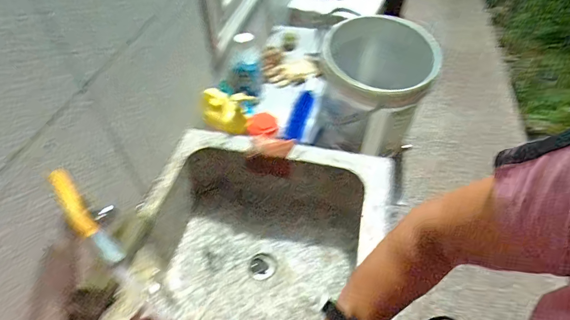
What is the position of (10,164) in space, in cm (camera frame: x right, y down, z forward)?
(-35.4, 0.5, 44.6)

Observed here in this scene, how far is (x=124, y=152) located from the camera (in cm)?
66.8

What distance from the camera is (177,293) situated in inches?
30.91

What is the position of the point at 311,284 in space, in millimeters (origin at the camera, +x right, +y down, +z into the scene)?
(64, 300, 832)

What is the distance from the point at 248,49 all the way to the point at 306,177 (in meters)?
0.500

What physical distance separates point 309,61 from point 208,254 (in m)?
0.820

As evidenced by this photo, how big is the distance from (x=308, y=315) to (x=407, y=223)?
0.488 m

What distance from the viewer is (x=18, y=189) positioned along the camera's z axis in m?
0.461

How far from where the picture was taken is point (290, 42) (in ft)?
4.580

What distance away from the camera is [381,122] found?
0.921 m

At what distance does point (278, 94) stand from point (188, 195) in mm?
554

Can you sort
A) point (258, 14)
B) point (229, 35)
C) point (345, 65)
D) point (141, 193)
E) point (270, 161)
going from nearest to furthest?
point (141, 193) < point (270, 161) < point (229, 35) < point (258, 14) < point (345, 65)

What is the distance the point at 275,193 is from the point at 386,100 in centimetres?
36.4

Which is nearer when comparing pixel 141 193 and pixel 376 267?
pixel 376 267

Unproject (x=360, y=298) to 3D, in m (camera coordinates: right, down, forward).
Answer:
(0.094, 0.173, 0.430)

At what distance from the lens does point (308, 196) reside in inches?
35.34

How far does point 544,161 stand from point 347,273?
646 millimetres

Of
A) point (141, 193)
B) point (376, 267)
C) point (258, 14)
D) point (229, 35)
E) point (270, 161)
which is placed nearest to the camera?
point (376, 267)

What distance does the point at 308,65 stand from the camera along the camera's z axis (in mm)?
1323

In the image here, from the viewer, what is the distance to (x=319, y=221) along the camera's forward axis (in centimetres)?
92.8

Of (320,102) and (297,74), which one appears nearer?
(320,102)

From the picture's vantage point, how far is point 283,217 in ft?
3.088

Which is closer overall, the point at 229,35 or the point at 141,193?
the point at 141,193
